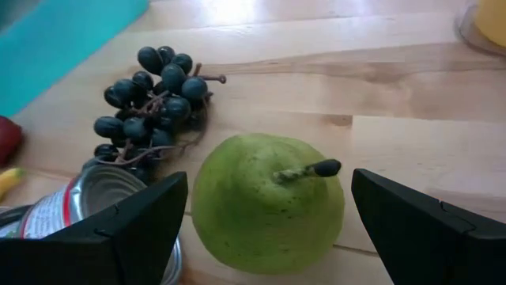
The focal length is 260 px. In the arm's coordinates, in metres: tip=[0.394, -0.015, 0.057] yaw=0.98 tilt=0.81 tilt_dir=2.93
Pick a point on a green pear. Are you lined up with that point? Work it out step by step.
Green pear: at (265, 207)
Spot straight below the gripper: (276, 184)
Error right in the picture ≈ 0.001 m
Error up in the picture ≈ -0.012 m
Picture right, in the arm's axes = (cos(yaw), sin(yaw)) = (cos(0.98), sin(0.98)) = (0.557, 0.830)
Picture up, in the arm's axes = (-sin(yaw), cos(yaw)) = (-0.830, 0.557)
Move = error right * picture right + error up * picture up = 0.001 * (0.557, 0.830) + (-0.012) * (-0.830, 0.557) = (0.011, -0.006) m
Target = tip + move = (0.394, -0.015) + (0.011, -0.006) = (0.405, -0.021) m
Length of the move = sqrt(0.011^2 + (-0.006)^2) = 0.013 m
Lined up (within 0.02 m)? 0.013 < 0.02, so yes
